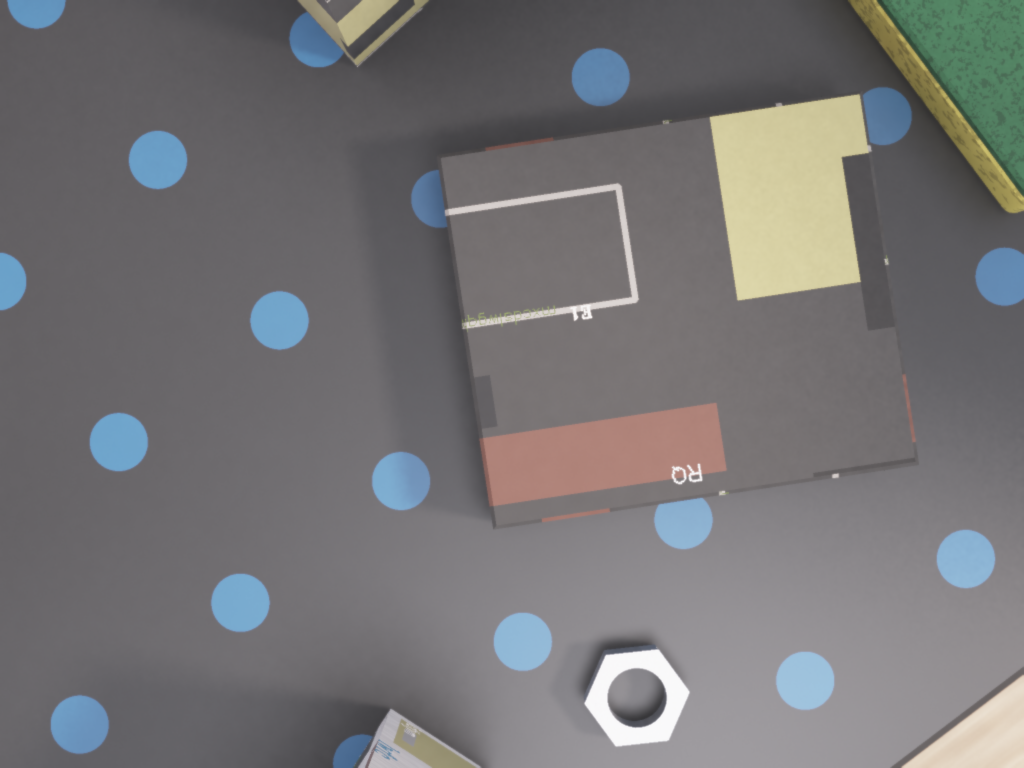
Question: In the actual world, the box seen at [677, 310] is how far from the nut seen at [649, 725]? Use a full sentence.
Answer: distance from the box seen at [677, 310] to the nut seen at [649, 725] is roughly 89 millimeters

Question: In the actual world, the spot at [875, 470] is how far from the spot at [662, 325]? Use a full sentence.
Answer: distance from the spot at [875, 470] to the spot at [662, 325] is roughly 53 millimeters

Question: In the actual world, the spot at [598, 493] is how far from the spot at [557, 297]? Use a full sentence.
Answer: distance from the spot at [598, 493] to the spot at [557, 297] is roughly 41 millimeters

